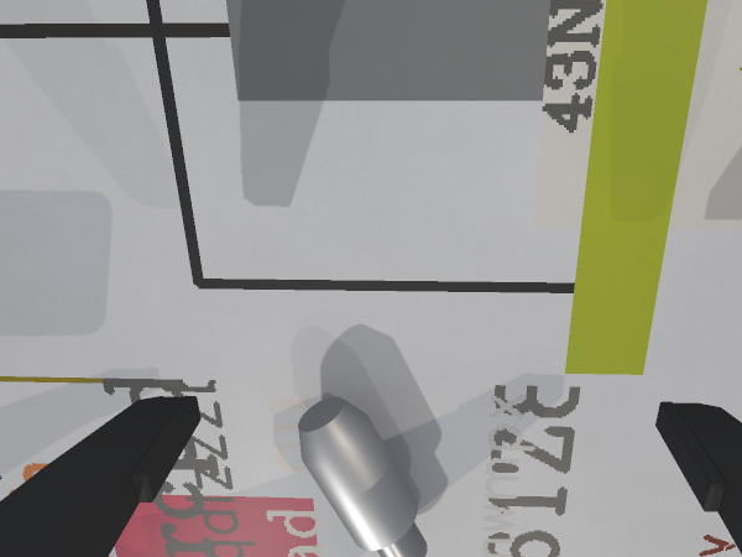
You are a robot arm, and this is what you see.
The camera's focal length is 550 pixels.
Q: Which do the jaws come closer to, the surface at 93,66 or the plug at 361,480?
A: The plug at 361,480
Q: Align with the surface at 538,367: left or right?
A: Right
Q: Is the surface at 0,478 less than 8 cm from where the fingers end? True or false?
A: False
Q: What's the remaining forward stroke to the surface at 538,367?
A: About 2.5 cm
